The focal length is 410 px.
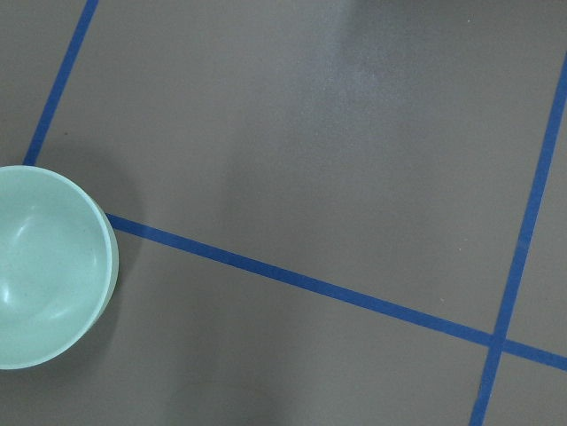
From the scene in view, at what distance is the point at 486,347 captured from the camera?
0.318 m

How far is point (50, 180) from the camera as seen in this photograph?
0.284 m

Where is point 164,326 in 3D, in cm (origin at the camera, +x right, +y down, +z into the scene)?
(-9.4, 9.1, 32.4)

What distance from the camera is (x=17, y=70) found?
34.3 centimetres

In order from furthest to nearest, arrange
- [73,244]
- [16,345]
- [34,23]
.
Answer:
[34,23] → [73,244] → [16,345]

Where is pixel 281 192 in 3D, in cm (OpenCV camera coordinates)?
(-0.2, -1.6, 33.2)

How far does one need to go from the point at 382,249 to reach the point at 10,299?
0.292 m

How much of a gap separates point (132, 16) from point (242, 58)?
0.101 metres

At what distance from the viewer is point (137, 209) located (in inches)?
13.07

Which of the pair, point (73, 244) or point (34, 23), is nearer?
point (73, 244)

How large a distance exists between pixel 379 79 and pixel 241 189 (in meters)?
0.146

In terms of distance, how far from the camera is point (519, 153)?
0.331 m

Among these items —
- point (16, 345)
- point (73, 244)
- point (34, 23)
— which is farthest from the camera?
point (34, 23)

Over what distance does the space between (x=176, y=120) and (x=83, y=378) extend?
21.8 cm

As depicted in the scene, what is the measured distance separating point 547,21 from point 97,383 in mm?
470

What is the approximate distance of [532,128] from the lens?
0.333 m

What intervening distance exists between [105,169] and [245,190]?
0.117 meters

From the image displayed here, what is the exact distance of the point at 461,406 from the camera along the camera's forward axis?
31.5 cm

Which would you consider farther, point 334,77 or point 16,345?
point 334,77

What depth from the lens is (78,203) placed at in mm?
299

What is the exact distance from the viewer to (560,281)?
32.2 cm

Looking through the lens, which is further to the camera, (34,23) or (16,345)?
(34,23)

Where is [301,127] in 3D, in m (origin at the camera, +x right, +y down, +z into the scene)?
(0.015, -0.069, 0.336)
